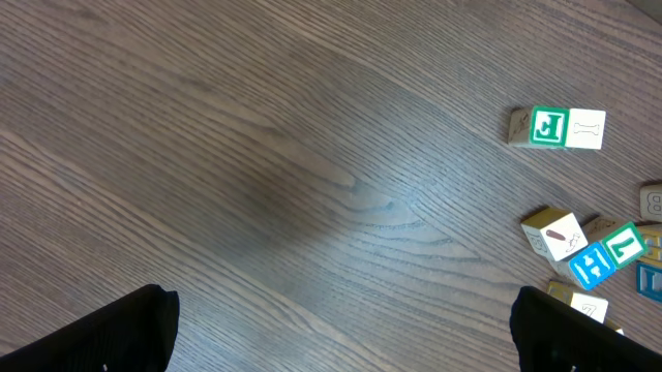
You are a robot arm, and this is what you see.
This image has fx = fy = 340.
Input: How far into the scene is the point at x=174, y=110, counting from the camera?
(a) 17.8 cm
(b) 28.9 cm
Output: (b) 28.9 cm
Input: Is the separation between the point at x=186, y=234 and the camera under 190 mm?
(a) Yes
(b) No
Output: (b) No
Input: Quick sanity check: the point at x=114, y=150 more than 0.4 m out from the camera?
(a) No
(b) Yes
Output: (a) No
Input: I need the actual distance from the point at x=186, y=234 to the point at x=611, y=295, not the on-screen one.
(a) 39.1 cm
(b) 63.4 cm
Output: (a) 39.1 cm
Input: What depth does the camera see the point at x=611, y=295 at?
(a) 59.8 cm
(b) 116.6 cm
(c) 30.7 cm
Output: (c) 30.7 cm
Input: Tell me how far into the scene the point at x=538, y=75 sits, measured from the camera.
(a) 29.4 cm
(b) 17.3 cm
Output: (a) 29.4 cm
